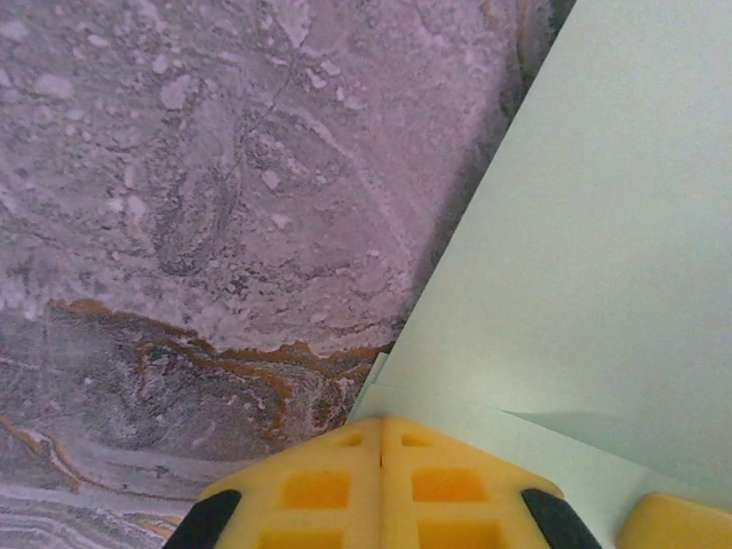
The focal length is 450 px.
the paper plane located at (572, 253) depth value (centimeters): 8.7
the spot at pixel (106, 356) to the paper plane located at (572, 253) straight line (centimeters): 8.6
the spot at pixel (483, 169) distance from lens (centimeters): 8.3
